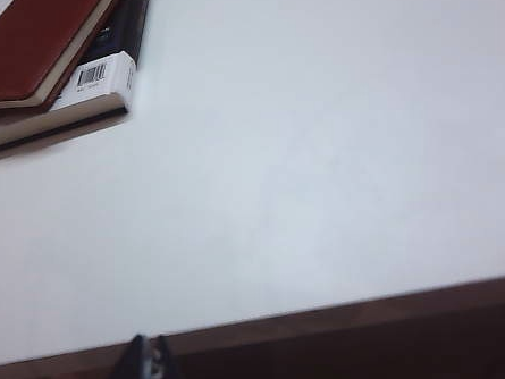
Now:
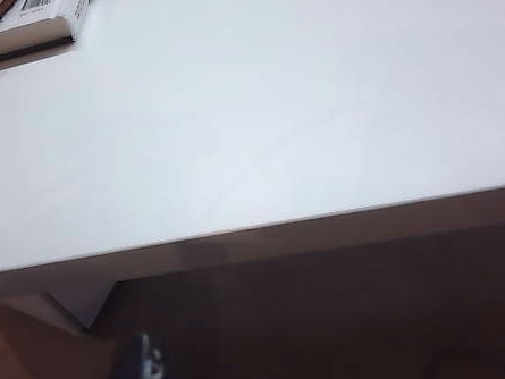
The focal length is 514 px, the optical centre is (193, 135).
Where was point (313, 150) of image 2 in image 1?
[364, 232]
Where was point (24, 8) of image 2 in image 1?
[80, 83]
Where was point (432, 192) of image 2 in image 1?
[478, 278]
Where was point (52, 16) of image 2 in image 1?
[107, 92]
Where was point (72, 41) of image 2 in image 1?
[125, 111]
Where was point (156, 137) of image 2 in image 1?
[215, 216]
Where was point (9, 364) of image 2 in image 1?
out of view
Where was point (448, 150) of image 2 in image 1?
[490, 235]
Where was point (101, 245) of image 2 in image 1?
[178, 326]
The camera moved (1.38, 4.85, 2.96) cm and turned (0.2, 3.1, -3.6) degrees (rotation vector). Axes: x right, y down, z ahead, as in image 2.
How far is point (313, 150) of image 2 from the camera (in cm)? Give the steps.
Same point in image 1: (364, 232)
Lens distortion: small
Corrected for the turn = (364, 232) rotated by (-0.2, -3.1, 3.6) degrees = (327, 242)
Disparity in y = 242 - 150 = 92 px
Pixels from centre = 242 - 135 = 107 px
Depth = (focal length * move down - pixels from centre * move ahead) / disparity = (514 * 4.85 - 107 * 2.96) / 92 = (2492.9 - 316.72) / 92 = 2176.18 / 92 = 23.7 cm
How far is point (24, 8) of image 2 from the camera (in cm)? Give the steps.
Same point in image 1: (80, 83)
Lens distortion: small
Corrected for the turn = (80, 83) rotated by (-0.2, -3.1, 3.6) degrees = (54, 76)
Disparity in y = 76 - 8 = 68 px
Pixels from centre = 76 - 135 = -59 px
Depth = (focal length * move down - pixels from centre * move ahead) / disparity = (514 * 4.85 - (-59) * 2.96) / 68 = (2492.9 - (-174.64)) / 68 = 2667.54 / 68 = 39.2 cm
